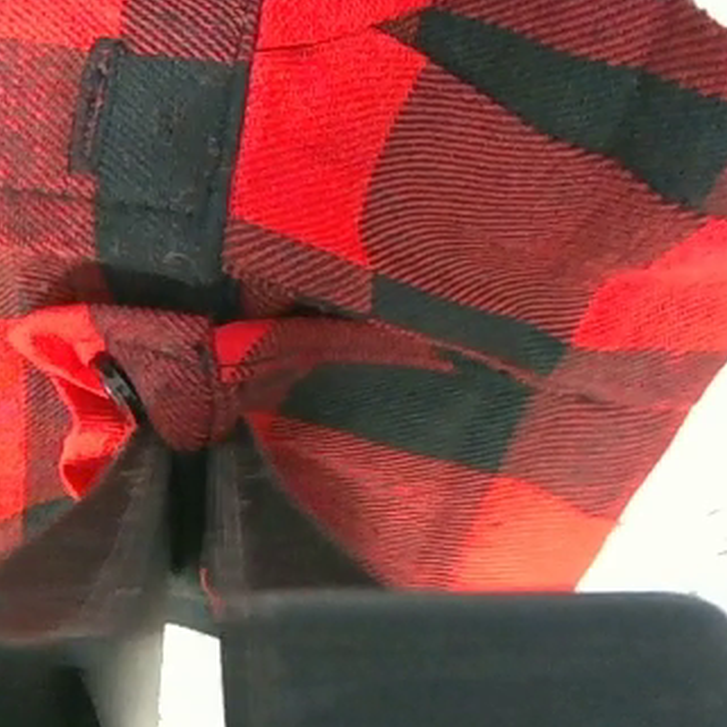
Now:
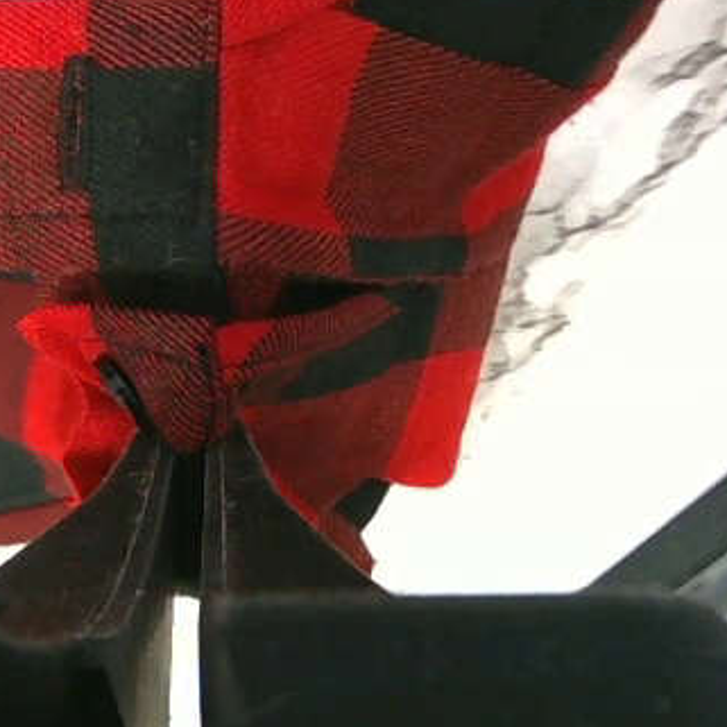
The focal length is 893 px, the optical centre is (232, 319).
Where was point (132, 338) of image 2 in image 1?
moved
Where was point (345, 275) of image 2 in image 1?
moved
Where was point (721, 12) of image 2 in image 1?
out of view
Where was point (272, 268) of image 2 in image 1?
moved
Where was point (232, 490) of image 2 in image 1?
on the gripper
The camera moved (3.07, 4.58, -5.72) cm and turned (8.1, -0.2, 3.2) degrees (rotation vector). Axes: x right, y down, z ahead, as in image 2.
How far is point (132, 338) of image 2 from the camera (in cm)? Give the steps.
Match in image 1: it moved, so can't triangulate
Depth by eye ≈ 12.8 cm
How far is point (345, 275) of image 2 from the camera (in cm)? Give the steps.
Match in image 1: it moved, so can't triangulate
Depth by eye ≈ 13.2 cm
